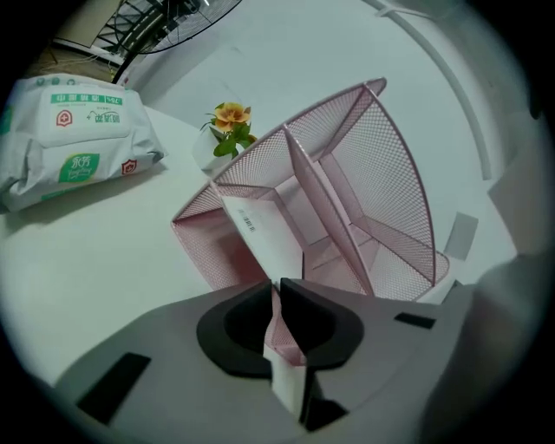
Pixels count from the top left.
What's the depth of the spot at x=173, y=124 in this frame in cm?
19.9 cm
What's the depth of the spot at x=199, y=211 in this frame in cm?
15.7 cm
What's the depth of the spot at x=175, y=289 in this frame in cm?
10.1 cm
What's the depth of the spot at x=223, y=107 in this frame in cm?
17.5 cm
